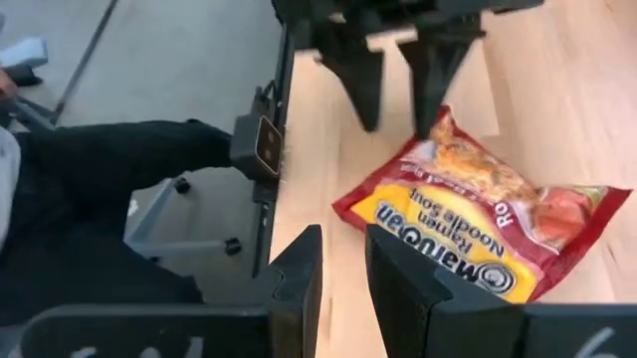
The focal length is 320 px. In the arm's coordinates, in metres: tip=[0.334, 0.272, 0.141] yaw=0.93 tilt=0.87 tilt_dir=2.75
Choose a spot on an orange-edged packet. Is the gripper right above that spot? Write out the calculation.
Orange-edged packet: at (505, 230)
Where the gripper would land: (388, 294)
Offset right in the image ~ 0.075 m
Offset up in the image ~ 0.028 m
Image right, in the arm's axes = (cos(yaw), sin(yaw)) = (cos(0.93), sin(0.93)) = (0.598, 0.802)
Image up, in the arm's axes = (-sin(yaw), cos(yaw)) = (-0.802, 0.598)
Move = offset right * image right + offset up * image up = 0.075 * (0.598, 0.802) + 0.028 * (-0.802, 0.598) = (0.022, 0.077) m
Goal = tip + move = (0.334, 0.272) + (0.022, 0.077) = (0.356, 0.349) m
Length of the move = sqrt(0.022**2 + 0.077**2) = 0.080 m
Lined up (within 0.02 m)? 0.080 >= 0.02, so no
